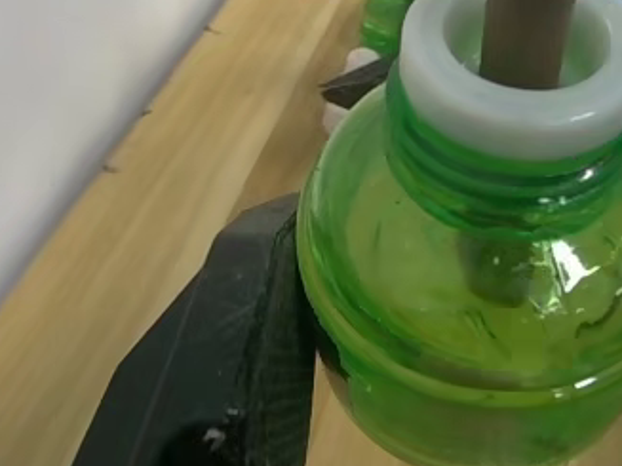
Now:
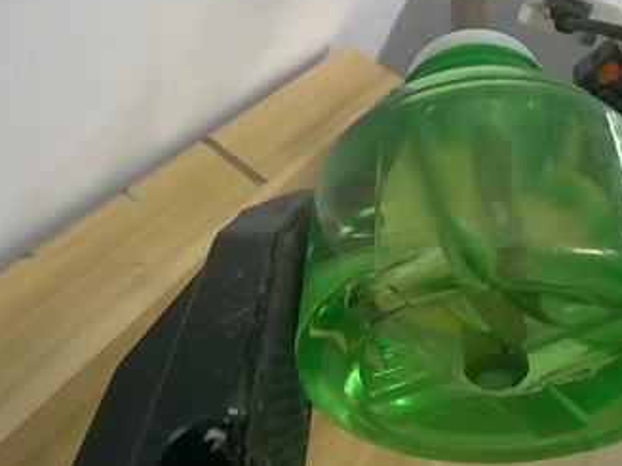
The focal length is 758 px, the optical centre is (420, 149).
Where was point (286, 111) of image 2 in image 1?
out of view
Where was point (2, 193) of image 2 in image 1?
[100, 59]
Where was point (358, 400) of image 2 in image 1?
moved
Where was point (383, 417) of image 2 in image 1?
moved
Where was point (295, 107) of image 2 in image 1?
out of view
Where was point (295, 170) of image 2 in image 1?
out of view
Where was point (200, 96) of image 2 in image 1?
out of view
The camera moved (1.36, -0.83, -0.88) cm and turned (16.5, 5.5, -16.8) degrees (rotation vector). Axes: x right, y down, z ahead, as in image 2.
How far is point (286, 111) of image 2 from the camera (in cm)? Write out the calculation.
In image 1: out of view, so can't triangulate
Depth ~ 50.7 cm
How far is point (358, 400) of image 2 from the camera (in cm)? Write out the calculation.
In image 1: it moved, so can't triangulate
Depth ~ 8.5 cm
